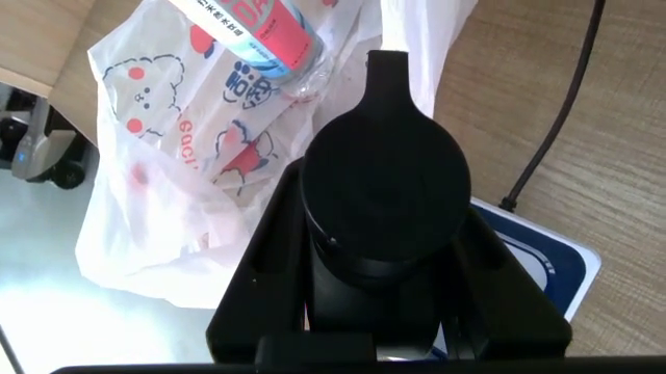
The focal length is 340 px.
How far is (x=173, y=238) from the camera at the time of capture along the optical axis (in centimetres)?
28.0

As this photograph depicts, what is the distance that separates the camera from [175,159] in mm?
291

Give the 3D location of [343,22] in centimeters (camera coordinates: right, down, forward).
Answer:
(1.2, -15.0, 31.3)

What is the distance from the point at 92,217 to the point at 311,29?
0.752ft

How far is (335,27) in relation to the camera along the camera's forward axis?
0.314 metres

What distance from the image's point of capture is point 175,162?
29.0cm

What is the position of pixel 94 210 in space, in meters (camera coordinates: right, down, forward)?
(-0.186, 0.021, 0.264)

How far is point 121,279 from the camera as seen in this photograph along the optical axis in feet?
0.756

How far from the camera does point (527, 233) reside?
157 millimetres

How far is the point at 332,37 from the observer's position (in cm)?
31.3

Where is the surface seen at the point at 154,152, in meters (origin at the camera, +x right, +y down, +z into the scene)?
(-0.144, -0.026, 0.275)

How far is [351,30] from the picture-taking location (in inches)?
12.26

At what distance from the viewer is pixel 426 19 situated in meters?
0.206
